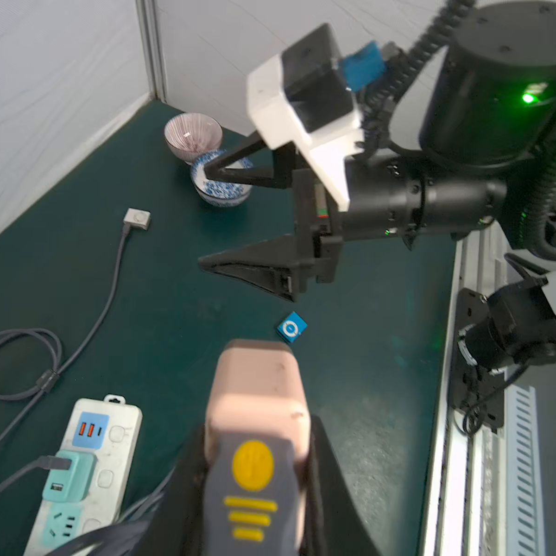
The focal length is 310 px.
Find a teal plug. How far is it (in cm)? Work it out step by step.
Position in the image: (67, 483)
Opposite edges: (49, 471), (89, 483)
Apparent span = √((89 − 49)² + (483 − 471)²) = 42 px
Physical span ≈ 4.2 cm
Distance = focal length × physical span ÷ apparent span = 310 × 4.2 ÷ 42 = 31.0 cm
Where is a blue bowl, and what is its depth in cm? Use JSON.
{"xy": [221, 193], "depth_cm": 58.1}
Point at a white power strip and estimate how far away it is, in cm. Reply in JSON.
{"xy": [104, 423], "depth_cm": 36.8}
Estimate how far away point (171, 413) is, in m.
0.407
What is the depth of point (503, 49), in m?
0.144
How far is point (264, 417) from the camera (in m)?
0.072
